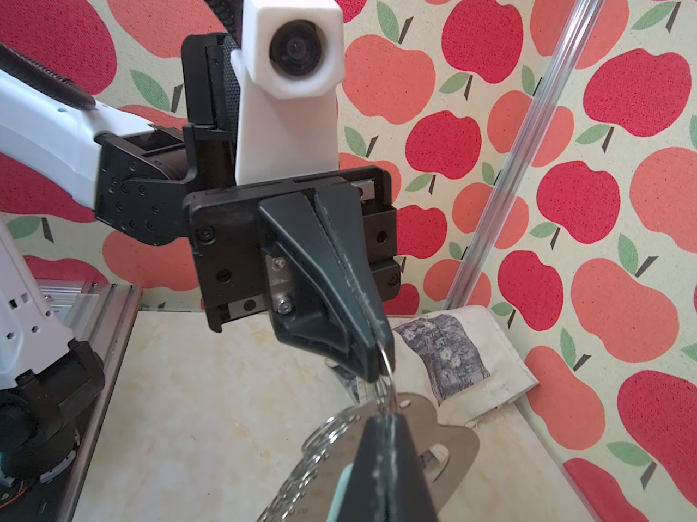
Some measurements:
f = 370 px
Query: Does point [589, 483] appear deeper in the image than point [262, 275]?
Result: yes
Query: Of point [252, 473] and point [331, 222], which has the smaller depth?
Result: point [331, 222]
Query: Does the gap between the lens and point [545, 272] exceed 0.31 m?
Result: yes
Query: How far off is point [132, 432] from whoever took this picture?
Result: 0.534 m
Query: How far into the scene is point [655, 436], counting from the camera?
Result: 0.539 m
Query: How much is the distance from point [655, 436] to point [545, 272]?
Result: 0.306 m
